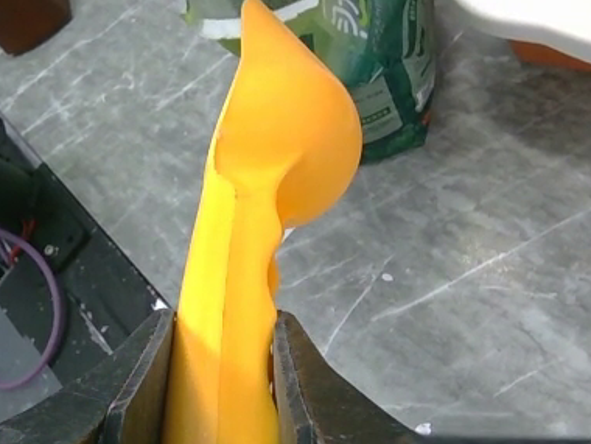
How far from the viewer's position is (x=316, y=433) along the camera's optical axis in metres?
0.074

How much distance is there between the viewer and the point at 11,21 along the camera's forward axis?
651 mm

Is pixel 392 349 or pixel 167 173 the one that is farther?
pixel 167 173

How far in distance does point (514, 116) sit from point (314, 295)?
0.192 meters

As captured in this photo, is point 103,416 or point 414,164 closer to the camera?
point 103,416

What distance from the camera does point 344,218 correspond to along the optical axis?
473mm

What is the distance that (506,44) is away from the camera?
1.546 ft

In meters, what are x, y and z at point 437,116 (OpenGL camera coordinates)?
(0.106, 0.079, -0.472)

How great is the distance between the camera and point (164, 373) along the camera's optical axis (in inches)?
4.50

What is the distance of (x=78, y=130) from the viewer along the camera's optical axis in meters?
0.615

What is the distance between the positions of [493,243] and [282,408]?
356 millimetres

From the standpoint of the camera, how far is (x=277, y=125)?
17.8 cm

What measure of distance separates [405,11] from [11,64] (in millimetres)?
499

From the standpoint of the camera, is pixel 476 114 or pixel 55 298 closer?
pixel 476 114

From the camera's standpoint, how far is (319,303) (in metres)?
0.459

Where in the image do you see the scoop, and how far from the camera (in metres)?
(282, 125), 0.178 metres

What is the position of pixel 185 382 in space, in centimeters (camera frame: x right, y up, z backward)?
(-2.1, -3.1, -11.7)

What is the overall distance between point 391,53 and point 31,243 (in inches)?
15.29
